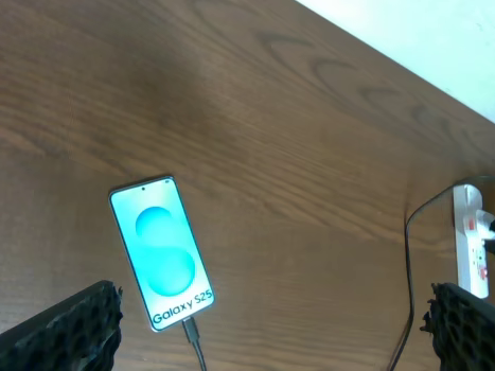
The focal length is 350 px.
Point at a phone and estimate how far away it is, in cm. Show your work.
Position in the image: (152, 221)
Edges: (140, 183), (185, 318)
Size in pixels = sqrt((185 - 140)^2 + (318 - 183)^2) = 142 px
Actual size ≈ 14.7 cm
Distance = focal length * actual size / size in pixels = 350 * 14.7 / 142 = 36.2 cm
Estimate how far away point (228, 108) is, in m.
0.441
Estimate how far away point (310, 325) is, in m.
0.435
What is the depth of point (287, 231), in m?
0.448
